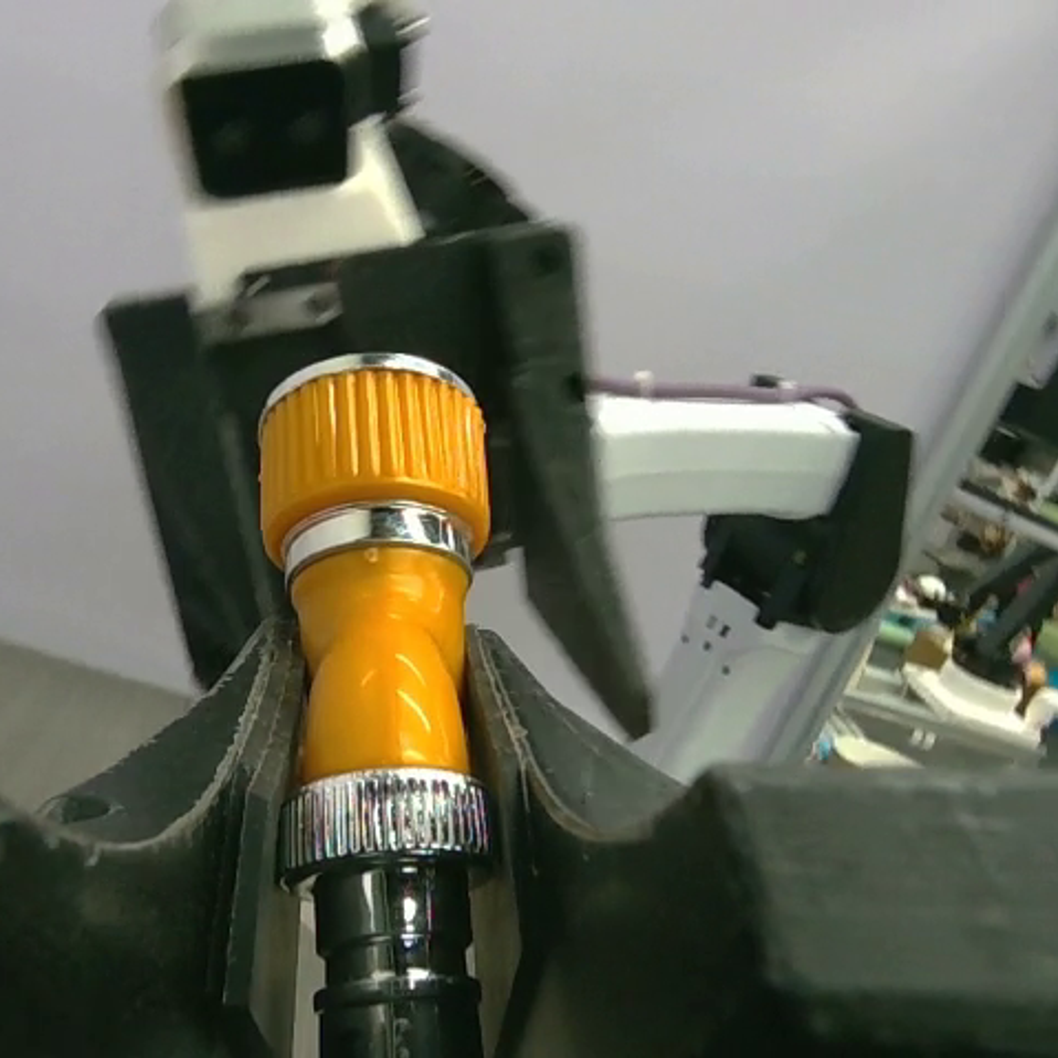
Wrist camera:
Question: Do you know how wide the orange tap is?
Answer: The width of the orange tap is 27 millimetres.

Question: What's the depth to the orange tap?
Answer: Seen from the camera, the orange tap lies at a depth of 127 millimetres.

